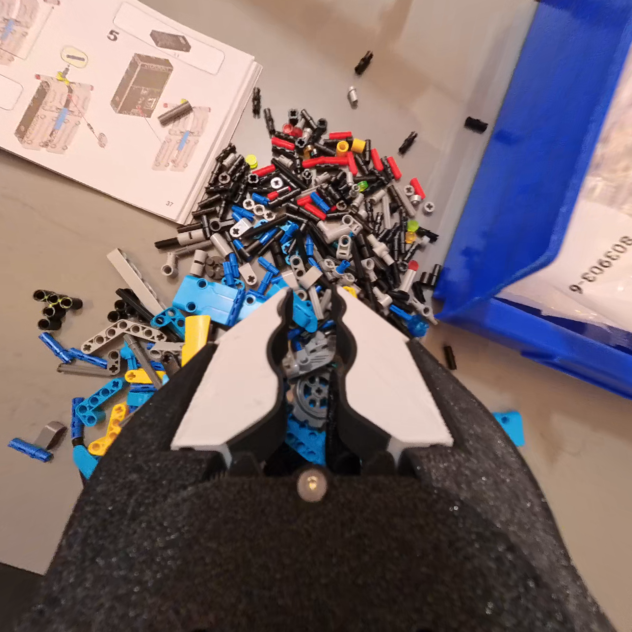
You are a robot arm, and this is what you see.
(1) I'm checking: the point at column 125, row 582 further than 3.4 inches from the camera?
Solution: Nope
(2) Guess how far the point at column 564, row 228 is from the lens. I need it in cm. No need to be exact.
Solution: ~9 centimetres
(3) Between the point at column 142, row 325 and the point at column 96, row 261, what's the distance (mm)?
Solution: ~54 millimetres
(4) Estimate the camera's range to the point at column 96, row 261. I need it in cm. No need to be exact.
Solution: ~17 centimetres
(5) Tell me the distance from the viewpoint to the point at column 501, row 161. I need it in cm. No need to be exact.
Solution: ~16 centimetres
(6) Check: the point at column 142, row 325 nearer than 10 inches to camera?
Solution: Yep
